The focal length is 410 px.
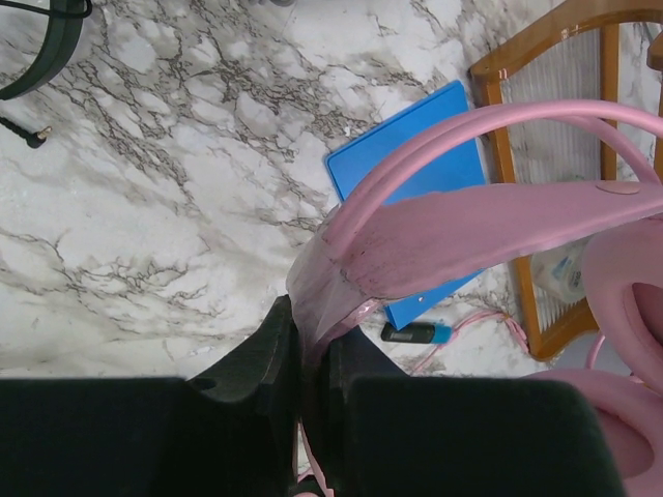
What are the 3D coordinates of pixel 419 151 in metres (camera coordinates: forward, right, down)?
(0.129, 0.027, -0.032)

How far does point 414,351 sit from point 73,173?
0.44 metres

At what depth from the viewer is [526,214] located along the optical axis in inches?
4.86

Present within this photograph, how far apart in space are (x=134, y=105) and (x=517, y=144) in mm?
396

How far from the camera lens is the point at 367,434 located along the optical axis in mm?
31

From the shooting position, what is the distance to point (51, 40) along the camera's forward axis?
8.21 inches

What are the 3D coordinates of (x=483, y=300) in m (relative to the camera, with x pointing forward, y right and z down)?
(0.568, 0.208, 0.066)

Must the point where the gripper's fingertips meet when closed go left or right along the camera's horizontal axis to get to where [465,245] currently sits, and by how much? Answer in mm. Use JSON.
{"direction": "right", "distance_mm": 44}

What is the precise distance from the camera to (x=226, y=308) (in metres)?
0.38

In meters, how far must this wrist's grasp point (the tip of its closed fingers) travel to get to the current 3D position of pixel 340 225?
0.04

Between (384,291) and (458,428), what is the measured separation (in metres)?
0.08

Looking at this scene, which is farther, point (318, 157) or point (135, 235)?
point (318, 157)

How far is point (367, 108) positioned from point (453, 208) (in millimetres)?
255

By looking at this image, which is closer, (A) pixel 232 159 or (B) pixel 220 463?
(B) pixel 220 463

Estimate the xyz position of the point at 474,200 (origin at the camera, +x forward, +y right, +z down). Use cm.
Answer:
(13.5, 4.7, -1.8)

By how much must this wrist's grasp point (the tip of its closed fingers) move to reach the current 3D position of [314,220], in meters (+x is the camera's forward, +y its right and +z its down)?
(0.236, -0.013, -0.050)

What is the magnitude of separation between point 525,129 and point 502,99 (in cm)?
8.1

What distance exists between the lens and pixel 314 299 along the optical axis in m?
0.11

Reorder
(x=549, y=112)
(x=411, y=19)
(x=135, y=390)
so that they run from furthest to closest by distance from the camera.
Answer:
(x=411, y=19) > (x=549, y=112) > (x=135, y=390)

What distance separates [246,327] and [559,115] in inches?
13.16

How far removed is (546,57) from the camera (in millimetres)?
430

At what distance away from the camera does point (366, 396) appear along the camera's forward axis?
0.03 m

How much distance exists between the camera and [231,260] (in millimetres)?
363

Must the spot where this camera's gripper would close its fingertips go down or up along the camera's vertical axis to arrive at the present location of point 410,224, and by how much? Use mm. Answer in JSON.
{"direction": "up", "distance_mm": 28}

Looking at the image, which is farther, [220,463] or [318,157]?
[318,157]

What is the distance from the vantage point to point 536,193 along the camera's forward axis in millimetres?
133

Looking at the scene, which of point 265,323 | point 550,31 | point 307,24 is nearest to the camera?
point 265,323
